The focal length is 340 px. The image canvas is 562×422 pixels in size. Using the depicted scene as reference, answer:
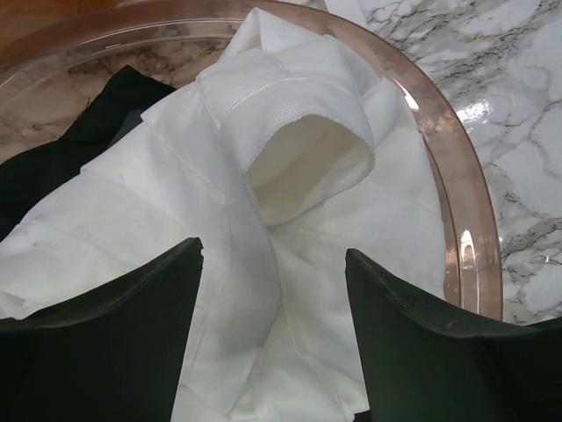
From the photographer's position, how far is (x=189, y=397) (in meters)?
0.236

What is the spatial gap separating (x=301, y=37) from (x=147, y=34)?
12.1 centimetres

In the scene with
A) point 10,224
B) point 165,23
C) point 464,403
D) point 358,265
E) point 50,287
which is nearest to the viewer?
point 464,403

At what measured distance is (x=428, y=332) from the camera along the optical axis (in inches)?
2.44

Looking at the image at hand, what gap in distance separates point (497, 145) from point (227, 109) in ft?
0.976

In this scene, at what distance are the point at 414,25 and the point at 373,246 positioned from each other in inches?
9.56

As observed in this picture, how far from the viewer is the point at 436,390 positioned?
2.45 inches

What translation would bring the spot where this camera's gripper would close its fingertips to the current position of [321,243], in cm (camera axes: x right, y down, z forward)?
(3.1, -0.1, 7.0)

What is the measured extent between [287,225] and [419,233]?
87mm

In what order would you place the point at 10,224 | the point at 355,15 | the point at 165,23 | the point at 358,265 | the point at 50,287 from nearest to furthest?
the point at 358,265 < the point at 50,287 < the point at 165,23 < the point at 10,224 < the point at 355,15

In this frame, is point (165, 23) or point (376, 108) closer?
point (376, 108)

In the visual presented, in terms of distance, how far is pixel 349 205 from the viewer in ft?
0.721

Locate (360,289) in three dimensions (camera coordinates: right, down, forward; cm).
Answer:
(2.6, 2.5, 11.7)

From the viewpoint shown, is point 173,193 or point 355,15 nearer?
point 173,193

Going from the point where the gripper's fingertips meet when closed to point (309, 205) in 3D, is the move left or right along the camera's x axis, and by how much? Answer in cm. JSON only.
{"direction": "right", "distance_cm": 2.1}

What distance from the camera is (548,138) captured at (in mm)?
322

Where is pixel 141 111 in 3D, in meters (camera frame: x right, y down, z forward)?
(-0.107, -0.078, 0.257)

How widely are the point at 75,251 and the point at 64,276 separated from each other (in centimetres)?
1.4

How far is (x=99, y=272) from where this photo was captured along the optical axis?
18.6cm

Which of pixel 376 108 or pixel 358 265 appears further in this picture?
pixel 376 108

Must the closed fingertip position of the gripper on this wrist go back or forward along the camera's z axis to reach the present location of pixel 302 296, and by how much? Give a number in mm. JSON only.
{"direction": "forward", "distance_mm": 55}

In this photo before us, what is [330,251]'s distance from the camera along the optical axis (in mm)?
218

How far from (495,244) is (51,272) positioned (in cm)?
26.4

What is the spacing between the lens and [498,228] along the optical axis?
32.8cm

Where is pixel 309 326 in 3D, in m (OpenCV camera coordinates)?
(0.015, 0.065, 0.201)

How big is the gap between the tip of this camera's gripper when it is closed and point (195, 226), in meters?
0.055

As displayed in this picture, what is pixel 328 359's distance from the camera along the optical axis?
0.677 feet
